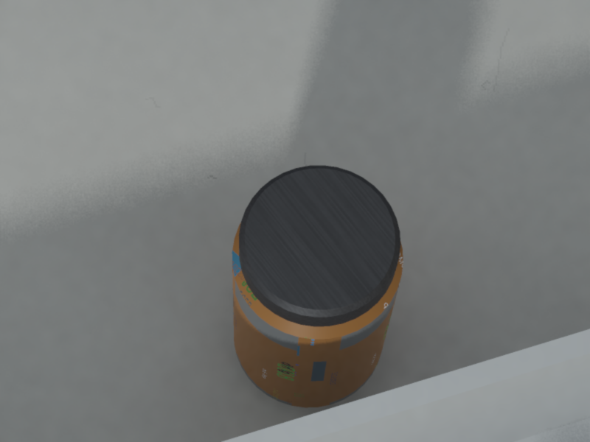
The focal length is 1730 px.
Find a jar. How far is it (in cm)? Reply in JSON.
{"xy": [314, 284], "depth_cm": 59.2}
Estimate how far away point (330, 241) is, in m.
0.597
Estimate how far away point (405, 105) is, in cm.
74.9
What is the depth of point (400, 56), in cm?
75.8
